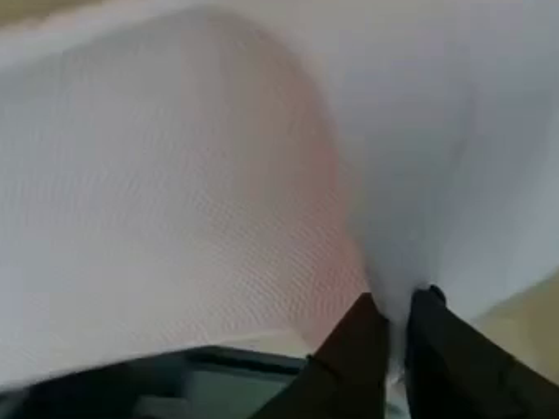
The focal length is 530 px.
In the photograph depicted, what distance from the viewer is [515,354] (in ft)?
0.743

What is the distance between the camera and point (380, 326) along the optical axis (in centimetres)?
8.5

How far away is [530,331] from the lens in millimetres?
216

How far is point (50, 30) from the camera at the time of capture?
0.143 metres

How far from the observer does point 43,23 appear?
14.3cm
